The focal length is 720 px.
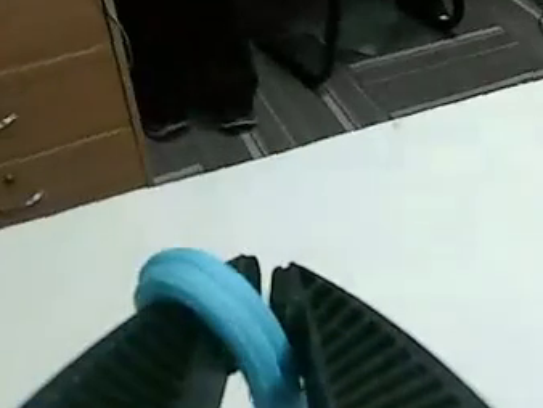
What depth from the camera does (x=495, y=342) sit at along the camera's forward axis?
443 mm

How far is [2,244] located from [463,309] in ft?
1.091

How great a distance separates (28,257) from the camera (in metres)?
0.534

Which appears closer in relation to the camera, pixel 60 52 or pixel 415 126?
pixel 415 126

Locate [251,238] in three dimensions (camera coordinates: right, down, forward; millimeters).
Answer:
(-14, 25, 522)

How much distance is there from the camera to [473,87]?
1885mm

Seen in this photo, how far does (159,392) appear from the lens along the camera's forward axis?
0.340ft

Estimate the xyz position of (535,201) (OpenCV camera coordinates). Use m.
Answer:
(0.195, -0.002, 0.524)

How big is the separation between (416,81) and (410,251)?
1.513 m

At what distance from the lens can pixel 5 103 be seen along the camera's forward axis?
1338 mm

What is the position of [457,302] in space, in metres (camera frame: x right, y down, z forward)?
(0.121, 0.064, 0.467)

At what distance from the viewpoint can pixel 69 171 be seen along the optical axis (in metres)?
1.475

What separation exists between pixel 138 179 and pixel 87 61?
0.970 feet

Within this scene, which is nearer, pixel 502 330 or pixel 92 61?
pixel 502 330

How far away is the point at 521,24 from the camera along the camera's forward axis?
2094 mm

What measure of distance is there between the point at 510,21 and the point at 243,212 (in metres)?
1.824

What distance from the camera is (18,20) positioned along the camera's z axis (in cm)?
126.1

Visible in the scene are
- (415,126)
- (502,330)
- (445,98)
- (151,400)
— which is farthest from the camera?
(445,98)

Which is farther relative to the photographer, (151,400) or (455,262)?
(455,262)

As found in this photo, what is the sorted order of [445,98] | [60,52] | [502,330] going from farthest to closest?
[445,98] > [60,52] > [502,330]

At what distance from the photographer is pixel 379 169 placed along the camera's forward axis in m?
0.567

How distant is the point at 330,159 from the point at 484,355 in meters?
0.210

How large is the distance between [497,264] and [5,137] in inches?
43.80
